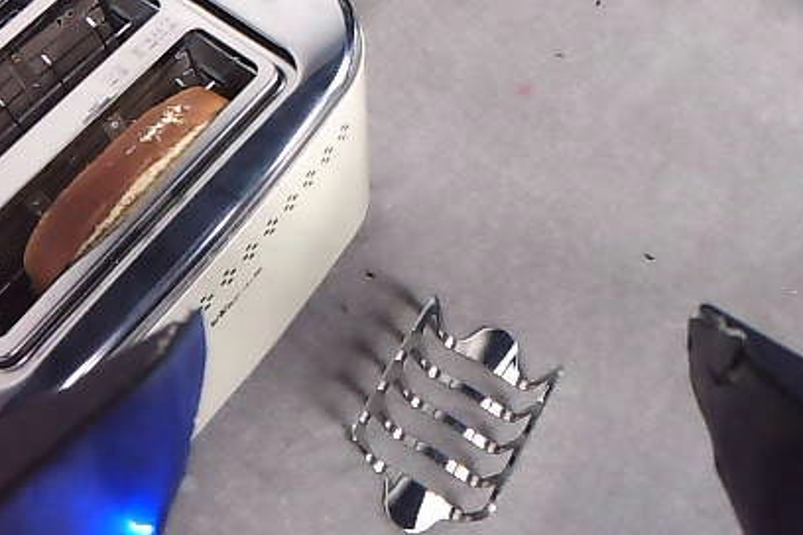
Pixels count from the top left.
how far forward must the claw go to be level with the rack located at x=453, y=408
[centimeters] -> The rack located at x=453, y=408: 29.3 centimeters.
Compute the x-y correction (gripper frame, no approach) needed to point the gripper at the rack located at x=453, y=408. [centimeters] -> It's 0.2 centimeters right and 22.6 centimeters down in the gripper's frame.
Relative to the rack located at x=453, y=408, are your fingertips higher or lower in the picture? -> In the picture, the fingertips appear higher than the rack located at x=453, y=408.
